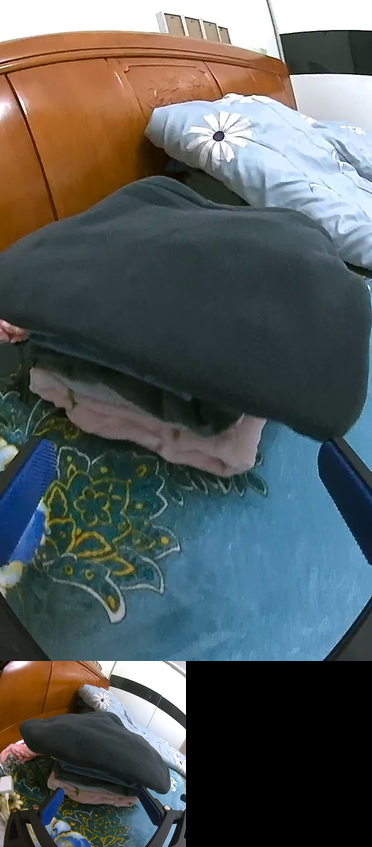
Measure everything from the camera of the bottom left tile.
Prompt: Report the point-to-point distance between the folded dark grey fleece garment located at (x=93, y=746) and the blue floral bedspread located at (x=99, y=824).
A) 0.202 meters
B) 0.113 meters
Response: A

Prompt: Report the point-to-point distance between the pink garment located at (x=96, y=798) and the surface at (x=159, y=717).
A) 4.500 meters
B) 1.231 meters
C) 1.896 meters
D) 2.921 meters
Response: C

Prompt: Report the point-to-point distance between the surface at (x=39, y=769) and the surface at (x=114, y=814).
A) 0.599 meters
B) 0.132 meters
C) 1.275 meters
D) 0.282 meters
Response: D

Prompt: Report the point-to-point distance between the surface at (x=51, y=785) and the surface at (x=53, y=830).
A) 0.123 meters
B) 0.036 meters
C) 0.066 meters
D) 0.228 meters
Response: A

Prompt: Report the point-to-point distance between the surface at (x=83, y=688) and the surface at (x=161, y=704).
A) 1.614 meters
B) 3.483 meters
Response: A

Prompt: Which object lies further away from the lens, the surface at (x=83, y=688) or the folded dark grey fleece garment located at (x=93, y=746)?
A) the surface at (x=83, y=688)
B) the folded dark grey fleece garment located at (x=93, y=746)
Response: A

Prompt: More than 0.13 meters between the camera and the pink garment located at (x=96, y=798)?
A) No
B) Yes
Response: B

